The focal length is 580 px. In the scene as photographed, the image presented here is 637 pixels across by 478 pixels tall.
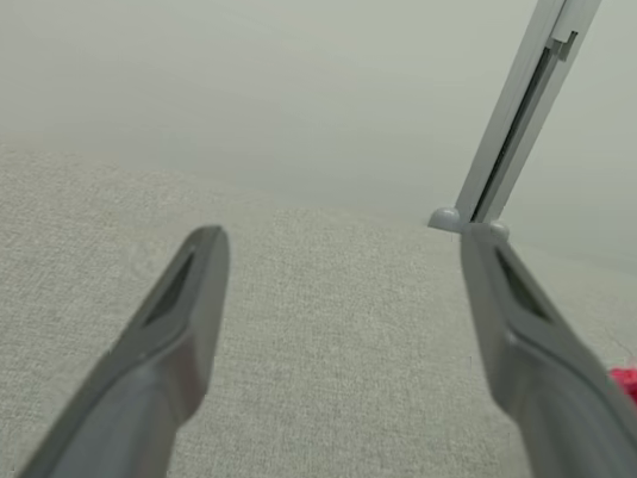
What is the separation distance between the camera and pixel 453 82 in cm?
69.3

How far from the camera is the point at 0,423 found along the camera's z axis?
0.22 m

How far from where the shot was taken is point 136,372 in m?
0.08

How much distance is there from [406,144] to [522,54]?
0.583ft

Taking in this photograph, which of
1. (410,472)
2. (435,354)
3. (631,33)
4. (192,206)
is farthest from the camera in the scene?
(631,33)

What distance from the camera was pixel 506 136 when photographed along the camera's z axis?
738 millimetres

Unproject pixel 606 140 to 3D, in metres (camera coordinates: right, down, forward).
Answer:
(0.372, -0.127, 0.718)

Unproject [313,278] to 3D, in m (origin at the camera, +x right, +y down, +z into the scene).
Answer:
(-0.002, 0.023, 0.344)

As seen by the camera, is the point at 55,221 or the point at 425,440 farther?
the point at 55,221

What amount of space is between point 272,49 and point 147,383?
0.65m

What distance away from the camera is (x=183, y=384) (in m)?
0.09

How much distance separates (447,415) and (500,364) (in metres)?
0.20

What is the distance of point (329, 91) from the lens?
0.70 m

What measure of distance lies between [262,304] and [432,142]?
48.4cm

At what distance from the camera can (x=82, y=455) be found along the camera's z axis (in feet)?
0.23

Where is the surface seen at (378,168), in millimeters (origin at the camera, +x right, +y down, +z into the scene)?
(79, -92, 756)

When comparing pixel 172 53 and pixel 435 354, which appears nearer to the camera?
pixel 435 354

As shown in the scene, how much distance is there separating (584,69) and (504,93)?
9.9 centimetres

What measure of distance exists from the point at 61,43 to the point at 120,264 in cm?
48.6

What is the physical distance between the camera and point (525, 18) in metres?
0.65

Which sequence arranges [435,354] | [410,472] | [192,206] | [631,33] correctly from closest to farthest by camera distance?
[410,472], [435,354], [192,206], [631,33]

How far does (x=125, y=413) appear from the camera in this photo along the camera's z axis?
0.244ft

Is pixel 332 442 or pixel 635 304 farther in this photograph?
pixel 635 304
